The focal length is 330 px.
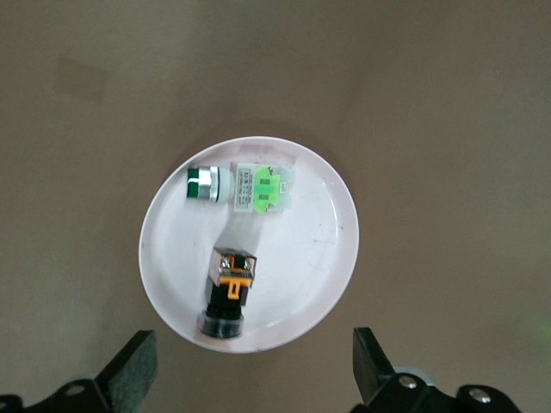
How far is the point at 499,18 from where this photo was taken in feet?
1.063

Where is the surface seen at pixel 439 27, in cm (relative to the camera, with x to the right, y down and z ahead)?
(14.9, -16.9, 30.6)

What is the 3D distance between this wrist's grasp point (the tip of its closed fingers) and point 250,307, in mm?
140

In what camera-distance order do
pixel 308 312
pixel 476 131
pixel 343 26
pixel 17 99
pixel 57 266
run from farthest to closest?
pixel 476 131
pixel 308 312
pixel 343 26
pixel 57 266
pixel 17 99

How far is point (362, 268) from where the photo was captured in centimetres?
33.3

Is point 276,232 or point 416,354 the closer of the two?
point 276,232

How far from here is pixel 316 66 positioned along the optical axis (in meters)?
0.277

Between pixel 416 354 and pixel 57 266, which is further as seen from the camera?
pixel 416 354

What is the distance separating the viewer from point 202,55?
24.8 cm

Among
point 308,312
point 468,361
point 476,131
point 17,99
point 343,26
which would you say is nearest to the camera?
point 17,99

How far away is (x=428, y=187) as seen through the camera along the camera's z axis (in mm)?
338

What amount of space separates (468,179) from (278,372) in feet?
0.923

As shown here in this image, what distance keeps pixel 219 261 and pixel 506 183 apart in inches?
13.03

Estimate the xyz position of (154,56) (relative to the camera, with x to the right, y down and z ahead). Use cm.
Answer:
(-8.9, -11.1, 23.9)

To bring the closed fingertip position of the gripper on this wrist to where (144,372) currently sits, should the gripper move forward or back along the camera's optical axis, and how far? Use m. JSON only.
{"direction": "back", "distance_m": 0.029}

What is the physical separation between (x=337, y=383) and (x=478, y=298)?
0.647 ft

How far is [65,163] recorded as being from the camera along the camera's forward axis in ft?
0.770

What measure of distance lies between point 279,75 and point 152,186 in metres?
0.134

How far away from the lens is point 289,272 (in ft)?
1.007

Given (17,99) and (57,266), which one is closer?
(17,99)

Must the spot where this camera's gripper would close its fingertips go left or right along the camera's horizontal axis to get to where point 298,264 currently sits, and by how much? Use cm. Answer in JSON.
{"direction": "right", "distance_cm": 2.9}

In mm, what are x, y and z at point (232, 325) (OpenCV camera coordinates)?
(-35, 90, 260)

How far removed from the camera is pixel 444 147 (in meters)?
0.335

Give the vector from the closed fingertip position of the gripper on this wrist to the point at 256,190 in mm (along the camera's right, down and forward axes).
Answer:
(-7, -77, 89)

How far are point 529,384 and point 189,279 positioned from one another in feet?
1.626

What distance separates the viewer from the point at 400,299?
0.357 m

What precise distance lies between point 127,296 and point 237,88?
18.8cm
